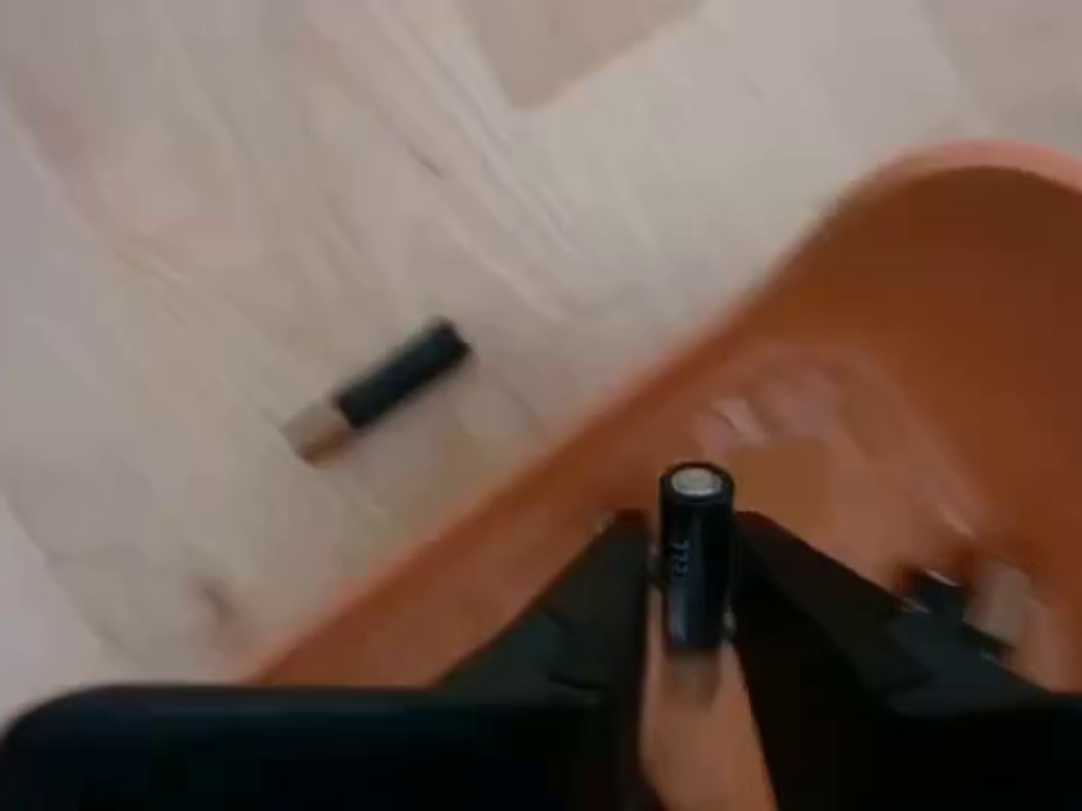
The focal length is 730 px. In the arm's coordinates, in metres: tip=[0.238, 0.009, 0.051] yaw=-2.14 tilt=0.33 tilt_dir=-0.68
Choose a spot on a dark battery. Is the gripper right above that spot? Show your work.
Dark battery: at (693, 553)
Where the gripper would land: (695, 534)
Gap right in the picture ≈ -0.003 m
Gap up in the picture ≈ 0.001 m
Picture right, in the arm's axes = (cos(yaw), sin(yaw)) = (cos(-2.14), sin(-2.14)) = (-0.539, -0.842)
Picture up, in the arm's axes = (-sin(yaw), cos(yaw)) = (0.842, -0.539)
Move = gap right × picture right + gap up × picture up = -0.003 × (-0.539, -0.842) + 0.001 × (0.842, -0.539) = (0.002, 0.002) m
Goal = tip + move = (0.238, 0.009) + (0.002, 0.002) = (0.240, 0.011) m
Length of the move = √(0.002² + 0.002²) = 0.003 m
Lined up (within 0.02 m)? 0.003 < 0.02, so yes
